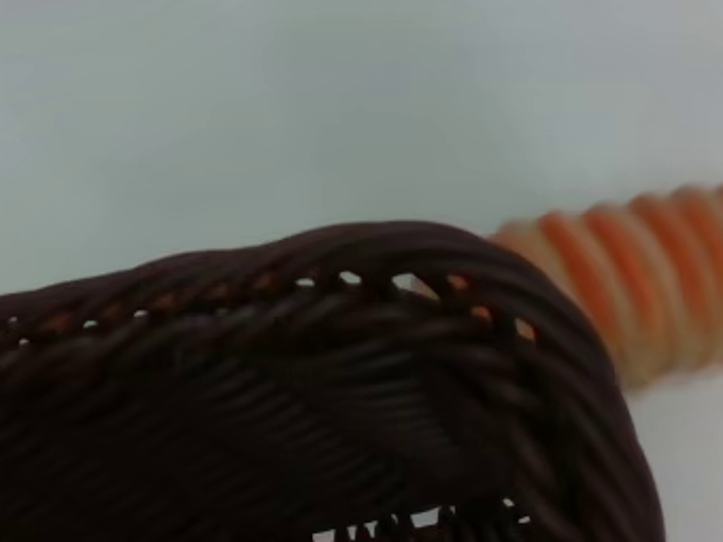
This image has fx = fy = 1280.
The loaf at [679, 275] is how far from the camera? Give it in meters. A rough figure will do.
0.41
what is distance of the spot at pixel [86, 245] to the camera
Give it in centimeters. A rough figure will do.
44
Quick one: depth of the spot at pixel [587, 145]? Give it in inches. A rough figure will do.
19
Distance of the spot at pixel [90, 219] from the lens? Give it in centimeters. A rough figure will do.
45
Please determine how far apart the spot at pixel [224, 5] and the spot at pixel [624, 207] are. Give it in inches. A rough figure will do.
7
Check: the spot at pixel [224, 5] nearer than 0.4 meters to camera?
no
